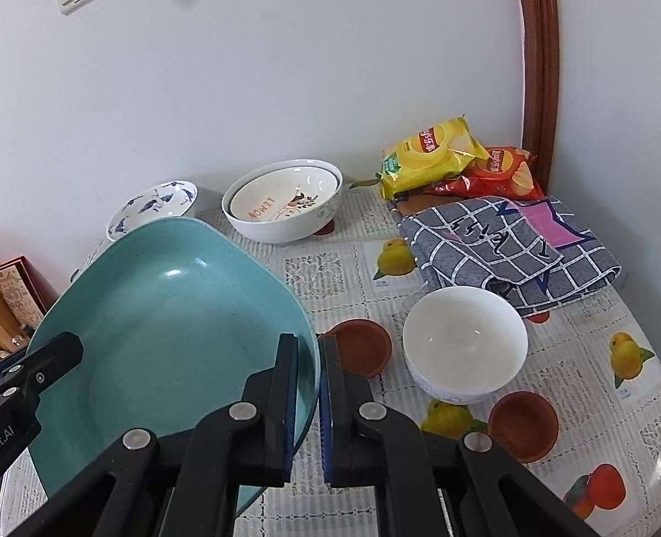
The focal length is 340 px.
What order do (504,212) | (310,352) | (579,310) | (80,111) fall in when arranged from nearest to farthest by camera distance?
(310,352) < (579,310) < (504,212) < (80,111)

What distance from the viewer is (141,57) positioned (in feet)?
1.43

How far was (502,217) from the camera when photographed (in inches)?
16.74

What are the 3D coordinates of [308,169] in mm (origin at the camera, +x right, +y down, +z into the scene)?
(-37, -174, 582)

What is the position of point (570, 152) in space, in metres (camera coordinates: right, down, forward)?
(0.481, -0.223, 0.525)

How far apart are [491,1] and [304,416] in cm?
70.2

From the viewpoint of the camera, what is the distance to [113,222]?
0.52 meters

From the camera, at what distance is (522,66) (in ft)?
1.70

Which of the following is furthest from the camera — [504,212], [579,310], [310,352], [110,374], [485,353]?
[504,212]

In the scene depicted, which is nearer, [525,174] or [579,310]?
[579,310]

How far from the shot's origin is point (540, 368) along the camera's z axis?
1.011 feet

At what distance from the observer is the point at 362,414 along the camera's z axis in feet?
0.25

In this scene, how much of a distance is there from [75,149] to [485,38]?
832mm

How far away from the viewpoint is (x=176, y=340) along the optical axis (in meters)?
0.15

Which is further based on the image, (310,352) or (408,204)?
(408,204)

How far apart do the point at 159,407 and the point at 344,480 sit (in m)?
0.11

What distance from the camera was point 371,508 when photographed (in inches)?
9.54

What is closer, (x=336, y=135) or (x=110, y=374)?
(x=110, y=374)

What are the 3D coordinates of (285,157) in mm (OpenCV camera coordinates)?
(-82, -208, 608)

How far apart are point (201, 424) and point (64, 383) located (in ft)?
0.43

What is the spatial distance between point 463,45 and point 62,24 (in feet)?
2.42

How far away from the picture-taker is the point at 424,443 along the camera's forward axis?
0.07 meters

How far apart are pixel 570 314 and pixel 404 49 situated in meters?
0.49
